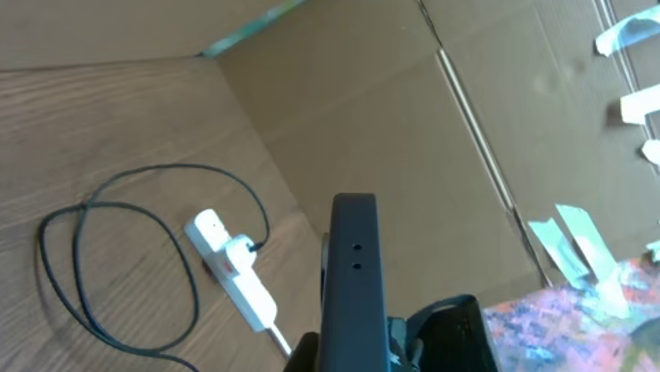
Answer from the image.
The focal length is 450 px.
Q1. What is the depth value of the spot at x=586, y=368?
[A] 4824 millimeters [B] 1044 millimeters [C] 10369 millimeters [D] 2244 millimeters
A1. [B]

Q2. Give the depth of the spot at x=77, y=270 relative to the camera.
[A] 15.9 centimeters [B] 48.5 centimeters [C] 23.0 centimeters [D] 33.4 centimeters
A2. [B]

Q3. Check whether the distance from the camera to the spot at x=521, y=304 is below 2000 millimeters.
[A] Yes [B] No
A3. [A]

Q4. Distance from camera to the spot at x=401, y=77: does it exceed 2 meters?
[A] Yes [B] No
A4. [B]

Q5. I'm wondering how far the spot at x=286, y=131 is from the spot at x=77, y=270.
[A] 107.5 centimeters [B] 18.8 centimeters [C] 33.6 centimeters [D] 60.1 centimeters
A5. [D]

